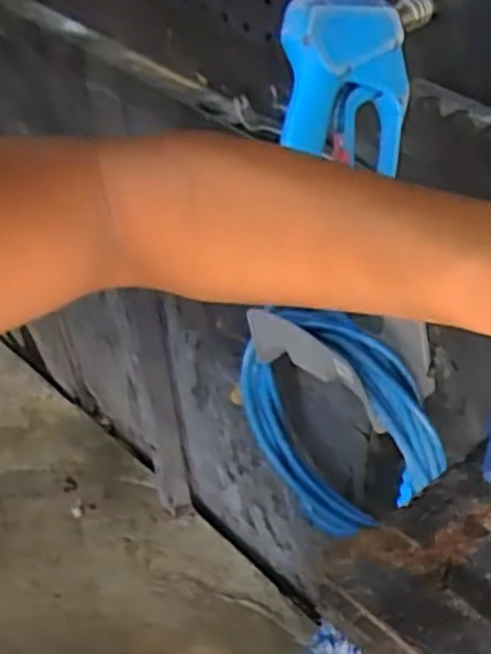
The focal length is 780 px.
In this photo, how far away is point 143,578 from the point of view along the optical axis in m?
1.847

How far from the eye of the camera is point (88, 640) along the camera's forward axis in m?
1.742

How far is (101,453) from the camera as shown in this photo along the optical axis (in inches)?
88.15

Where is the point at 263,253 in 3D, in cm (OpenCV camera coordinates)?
(1.0, -3.0, 36.8)

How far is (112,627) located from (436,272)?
1659mm

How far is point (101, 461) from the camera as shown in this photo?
221.4 cm

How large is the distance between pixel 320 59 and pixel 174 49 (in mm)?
591

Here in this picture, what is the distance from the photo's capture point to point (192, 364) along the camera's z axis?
5.374ft

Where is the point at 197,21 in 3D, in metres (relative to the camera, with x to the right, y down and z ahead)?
(-0.050, -0.378, 1.106)

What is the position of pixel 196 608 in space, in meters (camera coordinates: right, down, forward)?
(-0.116, 0.662, 1.780)

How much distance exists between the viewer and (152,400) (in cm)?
190.2

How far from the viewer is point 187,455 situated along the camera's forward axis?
1.947 m

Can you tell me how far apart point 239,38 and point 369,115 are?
382 mm

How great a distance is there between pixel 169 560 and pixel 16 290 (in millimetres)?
1633

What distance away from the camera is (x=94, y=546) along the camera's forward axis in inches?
76.04

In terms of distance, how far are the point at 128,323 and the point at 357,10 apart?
1154 millimetres

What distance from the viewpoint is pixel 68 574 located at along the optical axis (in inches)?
74.14
